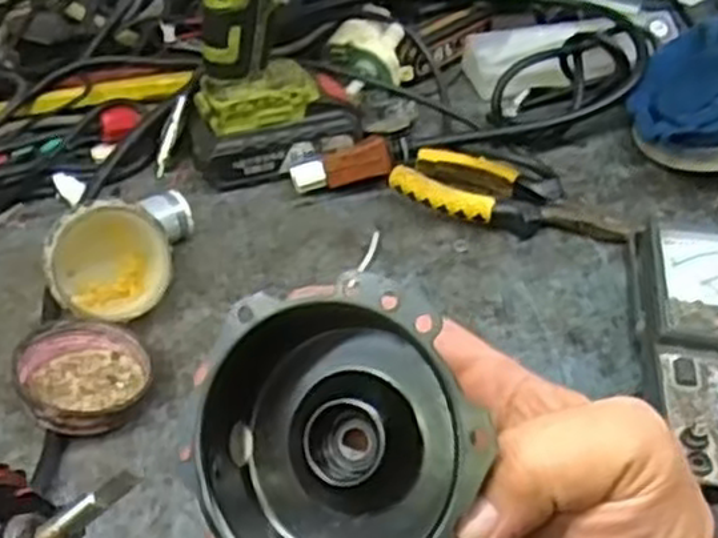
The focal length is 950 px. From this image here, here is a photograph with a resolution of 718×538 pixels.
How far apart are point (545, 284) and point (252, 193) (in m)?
0.188

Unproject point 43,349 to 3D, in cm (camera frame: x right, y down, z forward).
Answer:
(-15.2, 3.9, 45.8)

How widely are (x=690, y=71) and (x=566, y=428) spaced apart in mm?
409

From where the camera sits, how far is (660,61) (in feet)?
2.063

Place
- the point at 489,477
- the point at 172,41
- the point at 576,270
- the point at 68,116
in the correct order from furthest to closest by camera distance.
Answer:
1. the point at 172,41
2. the point at 68,116
3. the point at 576,270
4. the point at 489,477

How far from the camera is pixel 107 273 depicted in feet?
1.653

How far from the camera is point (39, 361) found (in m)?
0.456

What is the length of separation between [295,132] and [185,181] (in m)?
0.075

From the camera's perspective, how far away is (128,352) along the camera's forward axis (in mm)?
472

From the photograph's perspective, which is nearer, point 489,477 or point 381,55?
point 489,477

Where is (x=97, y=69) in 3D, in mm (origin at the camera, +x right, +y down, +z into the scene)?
(-176, -134, 640)

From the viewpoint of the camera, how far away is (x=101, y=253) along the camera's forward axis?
50.2cm

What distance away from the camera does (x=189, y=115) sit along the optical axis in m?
0.596

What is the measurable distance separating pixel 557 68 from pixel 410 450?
42.5 centimetres

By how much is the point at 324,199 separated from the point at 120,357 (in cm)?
16.9

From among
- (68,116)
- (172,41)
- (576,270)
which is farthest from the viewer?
(172,41)

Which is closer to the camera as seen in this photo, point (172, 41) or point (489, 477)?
point (489, 477)

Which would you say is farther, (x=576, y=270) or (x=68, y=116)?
(x=68, y=116)

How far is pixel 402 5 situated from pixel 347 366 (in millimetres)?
430

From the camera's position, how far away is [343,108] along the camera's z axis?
60.7 centimetres

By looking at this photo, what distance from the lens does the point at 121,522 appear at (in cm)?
40.7

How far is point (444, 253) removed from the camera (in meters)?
0.543

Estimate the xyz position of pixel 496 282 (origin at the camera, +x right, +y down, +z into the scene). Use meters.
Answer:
(0.076, 0.008, 0.523)
